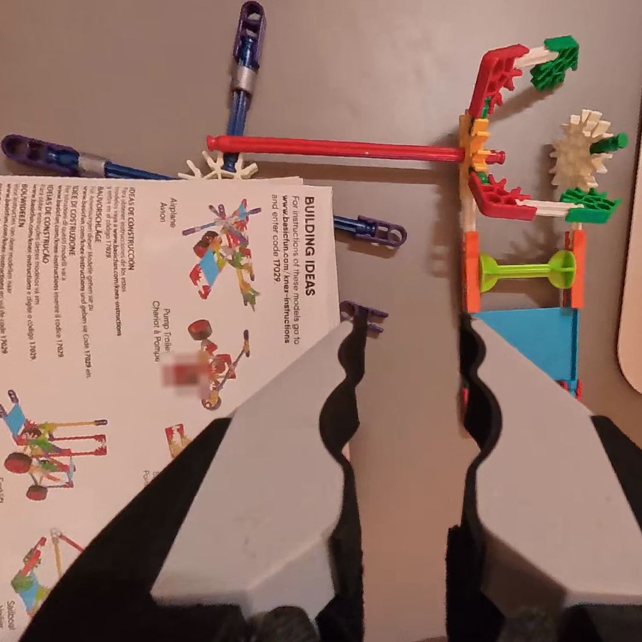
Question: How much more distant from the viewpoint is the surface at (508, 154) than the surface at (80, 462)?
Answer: 36 mm

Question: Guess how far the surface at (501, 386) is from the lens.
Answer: 95 mm

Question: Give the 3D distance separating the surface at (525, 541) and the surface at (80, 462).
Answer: 180 mm

